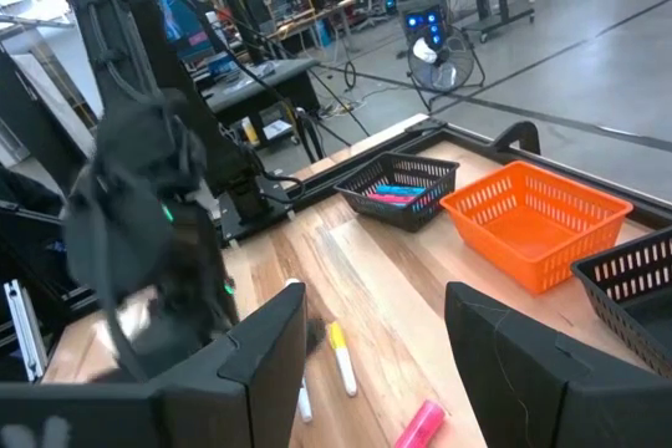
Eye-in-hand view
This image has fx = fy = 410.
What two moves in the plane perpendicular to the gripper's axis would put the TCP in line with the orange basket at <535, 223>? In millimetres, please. right 212 / down 101
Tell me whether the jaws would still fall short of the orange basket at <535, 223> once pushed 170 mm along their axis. yes
